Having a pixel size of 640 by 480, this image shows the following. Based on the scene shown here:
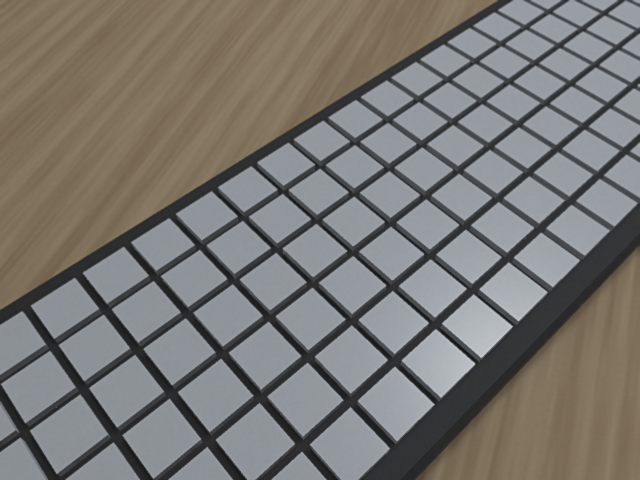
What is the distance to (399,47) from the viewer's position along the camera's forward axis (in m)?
0.299

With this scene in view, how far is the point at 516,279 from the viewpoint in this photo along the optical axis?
19.9cm

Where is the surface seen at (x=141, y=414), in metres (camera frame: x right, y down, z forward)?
(-0.053, 0.052, 0.174)

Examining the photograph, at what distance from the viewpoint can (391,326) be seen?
18.8 centimetres

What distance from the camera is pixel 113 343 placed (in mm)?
185

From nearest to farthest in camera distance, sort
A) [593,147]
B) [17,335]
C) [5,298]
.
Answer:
[17,335]
[5,298]
[593,147]

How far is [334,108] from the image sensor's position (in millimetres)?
252

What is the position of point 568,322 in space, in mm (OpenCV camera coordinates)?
(88, 29, 208)

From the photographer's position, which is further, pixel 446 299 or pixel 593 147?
pixel 593 147

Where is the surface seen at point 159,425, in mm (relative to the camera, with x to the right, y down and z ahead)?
(-46, 54, 170)

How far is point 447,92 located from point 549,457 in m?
0.151

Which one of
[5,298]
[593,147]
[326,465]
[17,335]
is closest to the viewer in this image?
[326,465]

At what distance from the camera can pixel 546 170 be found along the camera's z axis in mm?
227

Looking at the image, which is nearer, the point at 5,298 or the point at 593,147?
the point at 5,298

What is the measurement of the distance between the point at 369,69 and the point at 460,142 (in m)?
0.076

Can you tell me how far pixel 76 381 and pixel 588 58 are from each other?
0.250 meters

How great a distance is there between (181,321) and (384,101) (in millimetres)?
127

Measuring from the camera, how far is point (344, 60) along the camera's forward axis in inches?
11.54

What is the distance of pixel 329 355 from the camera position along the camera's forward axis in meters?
0.182

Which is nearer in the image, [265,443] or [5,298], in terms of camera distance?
[265,443]

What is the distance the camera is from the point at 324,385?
17.7cm

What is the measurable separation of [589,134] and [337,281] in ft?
0.412

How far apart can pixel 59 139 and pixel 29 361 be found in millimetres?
115
